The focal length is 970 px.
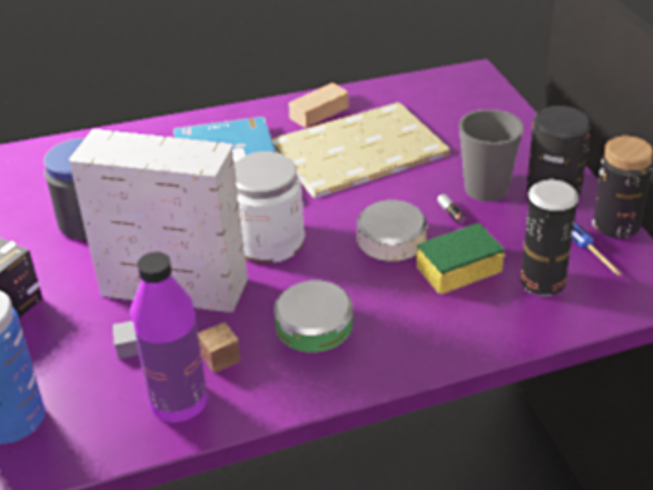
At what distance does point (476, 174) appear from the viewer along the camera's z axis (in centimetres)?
123.6

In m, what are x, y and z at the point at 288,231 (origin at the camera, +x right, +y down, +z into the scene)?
(-0.045, -0.017, 1.158)

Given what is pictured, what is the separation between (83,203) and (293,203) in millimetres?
234

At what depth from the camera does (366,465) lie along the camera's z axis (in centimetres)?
195.0

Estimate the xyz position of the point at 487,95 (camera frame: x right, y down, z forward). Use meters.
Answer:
(0.247, -0.229, 1.470)

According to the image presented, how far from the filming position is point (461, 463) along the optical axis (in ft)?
6.366

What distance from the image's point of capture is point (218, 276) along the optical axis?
1090mm

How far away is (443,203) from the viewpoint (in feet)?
4.085

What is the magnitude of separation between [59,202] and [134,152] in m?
0.202

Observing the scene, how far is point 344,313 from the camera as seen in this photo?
1.061 meters

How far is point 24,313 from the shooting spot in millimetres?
1133

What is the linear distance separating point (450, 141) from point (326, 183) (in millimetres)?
208

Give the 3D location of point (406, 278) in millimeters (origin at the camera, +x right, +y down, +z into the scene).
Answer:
(96, 40, 1153)

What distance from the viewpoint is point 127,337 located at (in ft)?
3.500

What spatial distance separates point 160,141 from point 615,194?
53.7cm

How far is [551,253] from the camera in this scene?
1.072m
